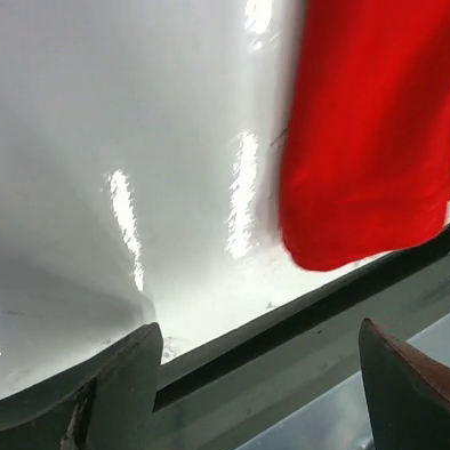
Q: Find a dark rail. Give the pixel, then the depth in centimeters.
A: (439, 262), 30 centimetres
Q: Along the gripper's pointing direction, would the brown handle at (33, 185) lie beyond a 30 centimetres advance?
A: not in this picture
